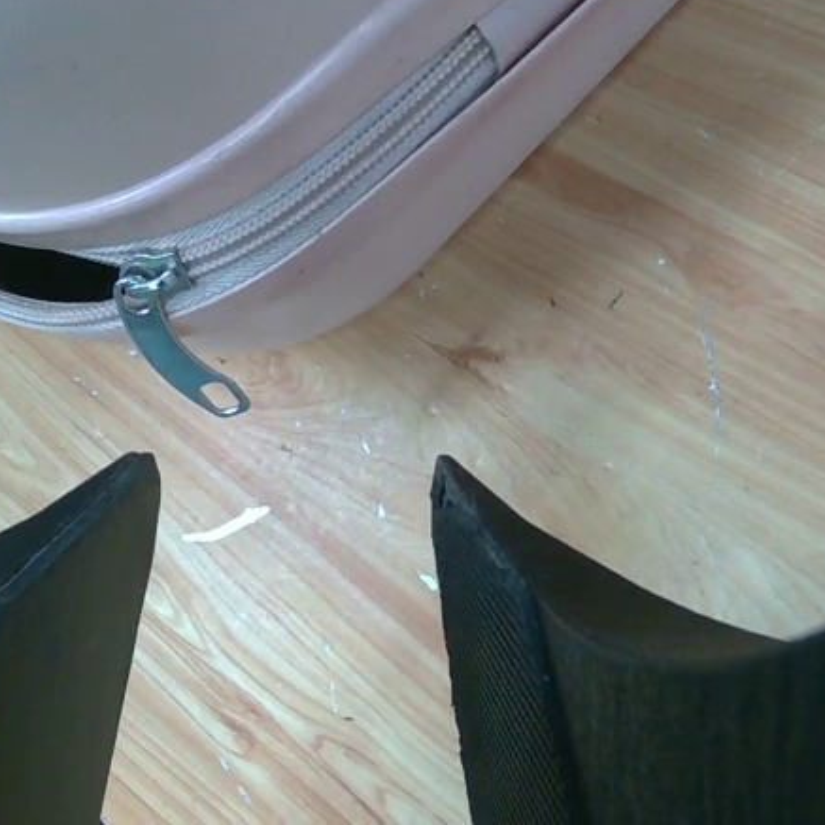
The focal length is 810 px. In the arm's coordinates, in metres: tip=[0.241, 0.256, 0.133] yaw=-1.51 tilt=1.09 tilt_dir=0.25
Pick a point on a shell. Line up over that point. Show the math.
Shell: at (95, 33)
Going straight down, the gripper lands at: (421, 495)
Gap right in the picture ~ -0.007 m
Gap up in the picture ~ 0.057 m
Picture right, in the arm's axes = (cos(yaw), sin(yaw)) = (cos(-1.51), sin(-1.51)) = (0.061, -0.998)
Picture up, in the arm's axes = (-sin(yaw), cos(yaw)) = (0.998, 0.061)
Move = gap right * picture right + gap up * picture up = -0.007 * (0.061, -0.998) + 0.057 * (0.998, 0.061) = (0.056, 0.010) m
Target = tip + move = (0.241, 0.256) + (0.056, 0.010) = (0.297, 0.266) m
Length of the move = sqrt(0.056**2 + 0.010**2) = 0.057 m
Lined up before moving (within 0.02 m)? 0.057 >= 0.02, so no
